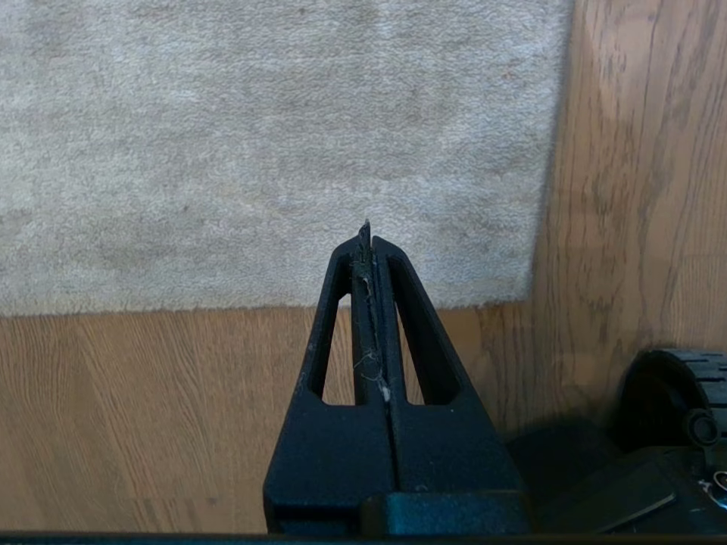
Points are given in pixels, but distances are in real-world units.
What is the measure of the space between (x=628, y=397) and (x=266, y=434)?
16.57 inches

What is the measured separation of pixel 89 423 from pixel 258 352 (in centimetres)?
24.9

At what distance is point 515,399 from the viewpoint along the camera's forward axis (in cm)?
58.0

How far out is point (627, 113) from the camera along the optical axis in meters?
0.453

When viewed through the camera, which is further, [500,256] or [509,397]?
[509,397]

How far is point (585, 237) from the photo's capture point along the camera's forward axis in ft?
1.641

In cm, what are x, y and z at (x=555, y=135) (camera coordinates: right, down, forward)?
(17.3, -12.4, 45.6)

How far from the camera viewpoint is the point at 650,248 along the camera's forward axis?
0.507 m

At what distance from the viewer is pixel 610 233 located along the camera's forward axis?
0.499 m

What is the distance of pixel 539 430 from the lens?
0.591m

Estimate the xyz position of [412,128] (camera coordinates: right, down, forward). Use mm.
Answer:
(42, -129, 443)

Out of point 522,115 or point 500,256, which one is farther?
point 500,256

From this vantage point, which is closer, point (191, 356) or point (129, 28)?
point (129, 28)

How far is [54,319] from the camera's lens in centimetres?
51.4

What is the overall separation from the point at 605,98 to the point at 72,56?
0.469m

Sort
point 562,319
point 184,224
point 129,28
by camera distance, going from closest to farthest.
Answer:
point 129,28
point 184,224
point 562,319

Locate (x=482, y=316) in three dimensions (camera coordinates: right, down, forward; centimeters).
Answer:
(12.6, 4.7, 53.3)

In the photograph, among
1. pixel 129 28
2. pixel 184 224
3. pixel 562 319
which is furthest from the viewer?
pixel 562 319

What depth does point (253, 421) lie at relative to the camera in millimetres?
581

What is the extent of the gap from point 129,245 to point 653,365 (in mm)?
548

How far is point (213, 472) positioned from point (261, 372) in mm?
175

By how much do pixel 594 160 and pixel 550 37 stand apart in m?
0.121

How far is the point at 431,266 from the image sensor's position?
1.603 feet
